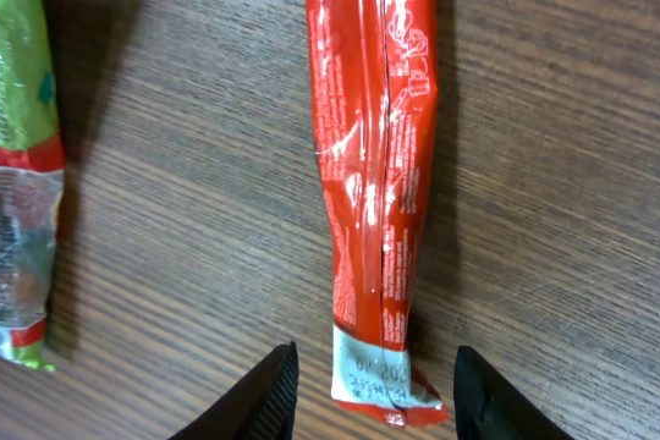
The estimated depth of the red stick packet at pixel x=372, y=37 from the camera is 9 centimeters.
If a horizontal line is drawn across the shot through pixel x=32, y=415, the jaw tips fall above it.
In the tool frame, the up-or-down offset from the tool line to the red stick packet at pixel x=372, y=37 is 7 centimeters up.
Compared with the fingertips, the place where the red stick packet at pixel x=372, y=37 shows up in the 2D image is higher.
